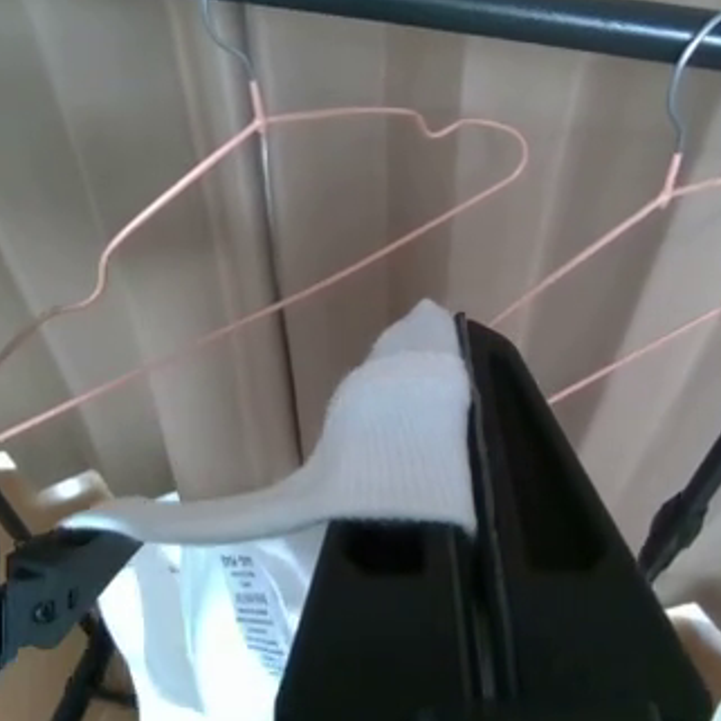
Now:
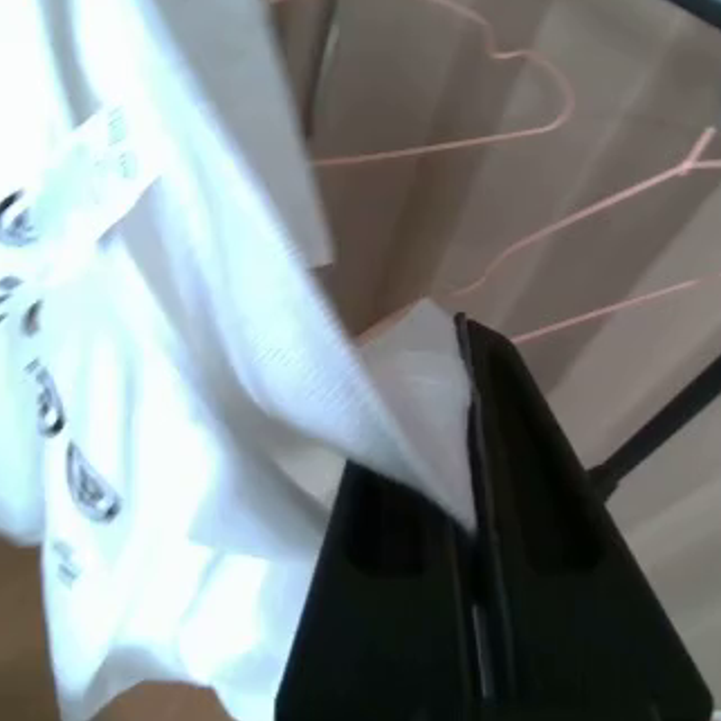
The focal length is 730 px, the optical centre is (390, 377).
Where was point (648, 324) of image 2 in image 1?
[673, 327]
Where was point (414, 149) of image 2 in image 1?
[382, 243]
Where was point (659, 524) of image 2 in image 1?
out of view
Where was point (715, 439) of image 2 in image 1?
out of view
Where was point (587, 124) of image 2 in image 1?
[541, 163]
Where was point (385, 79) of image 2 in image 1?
[331, 191]
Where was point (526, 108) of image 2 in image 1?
[477, 170]
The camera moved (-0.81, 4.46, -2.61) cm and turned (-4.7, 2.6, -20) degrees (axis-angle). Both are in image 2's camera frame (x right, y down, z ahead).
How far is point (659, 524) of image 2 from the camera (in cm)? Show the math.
Same point in image 1: out of view, so can't triangulate
Depth by eye ≈ 104.6 cm
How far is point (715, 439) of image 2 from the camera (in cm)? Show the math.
Same point in image 1: out of view, so can't triangulate
Depth by eye ≈ 87.2 cm
